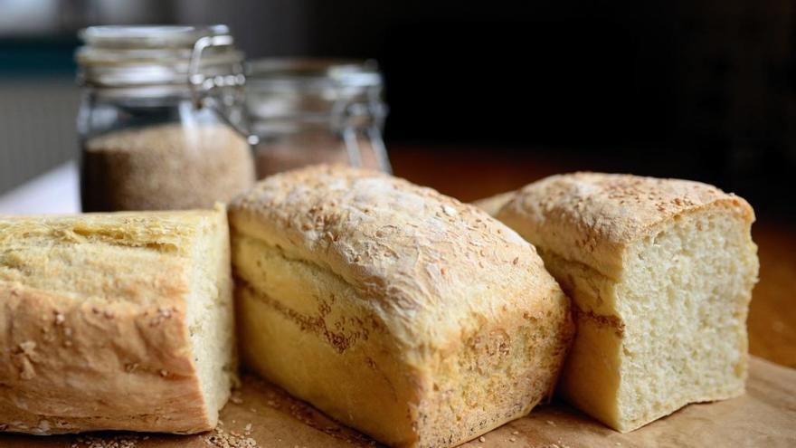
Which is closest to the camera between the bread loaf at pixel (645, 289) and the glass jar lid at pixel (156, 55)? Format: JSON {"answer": "bread loaf"}
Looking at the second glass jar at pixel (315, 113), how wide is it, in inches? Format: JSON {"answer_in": 3.9}
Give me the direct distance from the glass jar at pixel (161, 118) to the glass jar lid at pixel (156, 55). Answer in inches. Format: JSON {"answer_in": 1.6}
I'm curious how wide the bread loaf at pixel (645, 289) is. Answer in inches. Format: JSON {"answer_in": 4.0}
